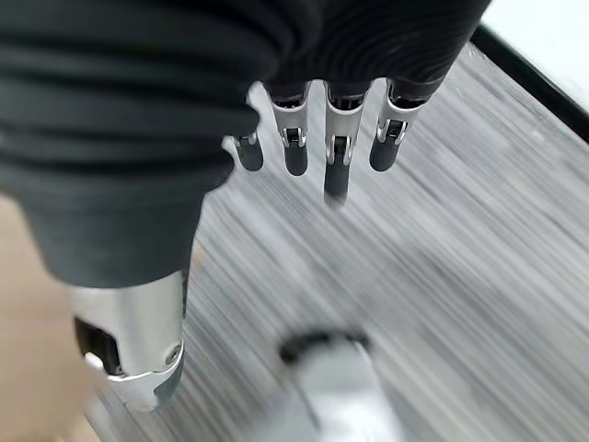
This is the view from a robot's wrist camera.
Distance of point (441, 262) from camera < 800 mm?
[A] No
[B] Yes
[B]
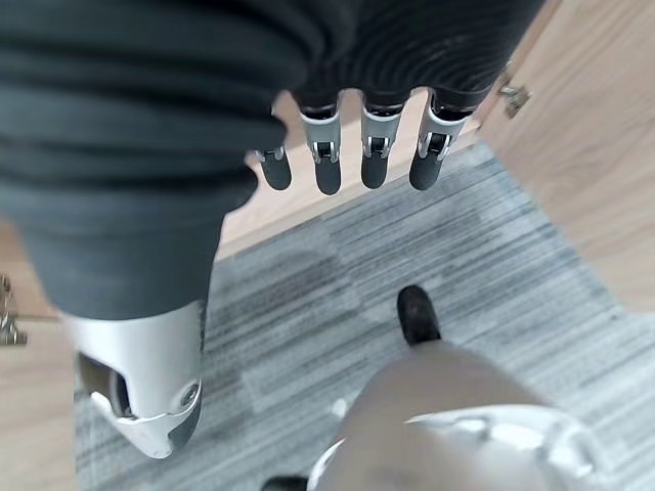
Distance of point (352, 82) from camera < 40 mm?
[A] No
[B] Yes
[A]
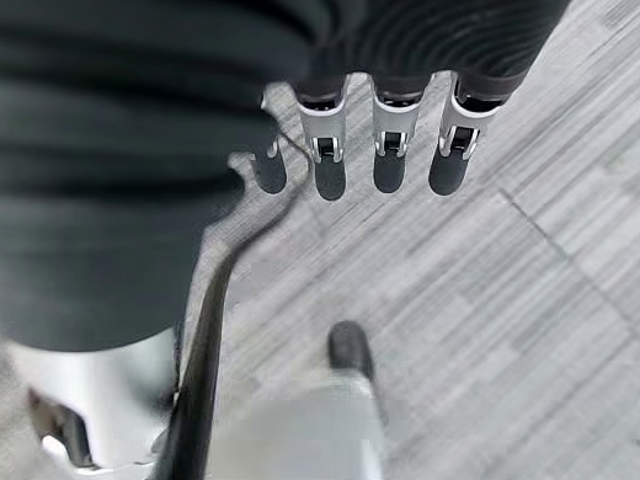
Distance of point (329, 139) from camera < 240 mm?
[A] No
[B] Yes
[B]
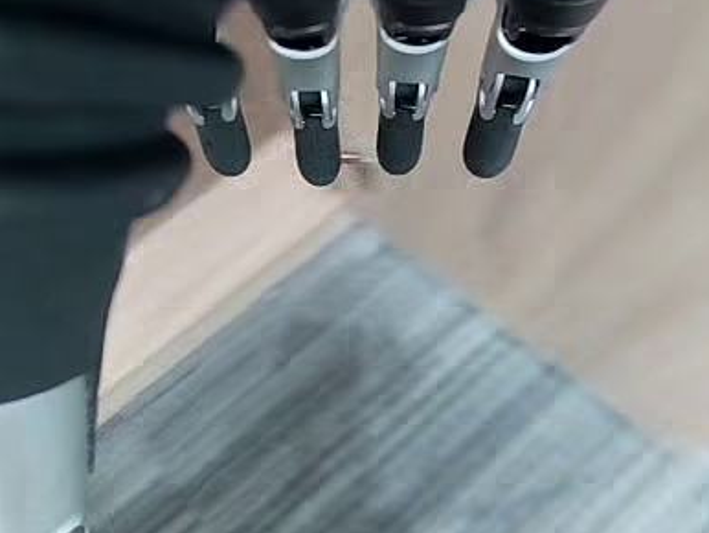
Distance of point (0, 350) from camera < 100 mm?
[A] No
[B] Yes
[B]
